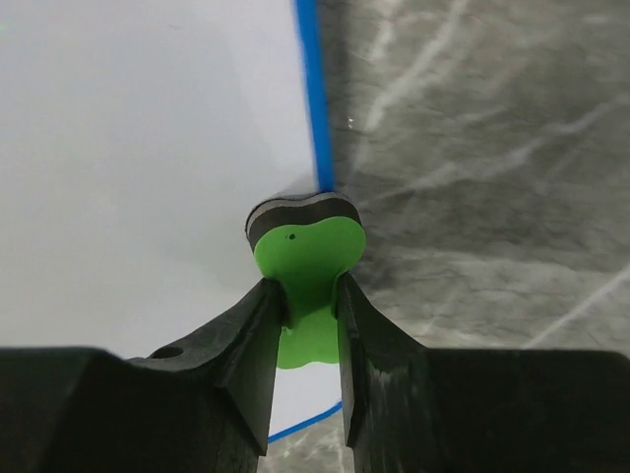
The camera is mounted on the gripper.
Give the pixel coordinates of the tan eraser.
not in frame
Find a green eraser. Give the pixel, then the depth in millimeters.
(306,250), 128 mm
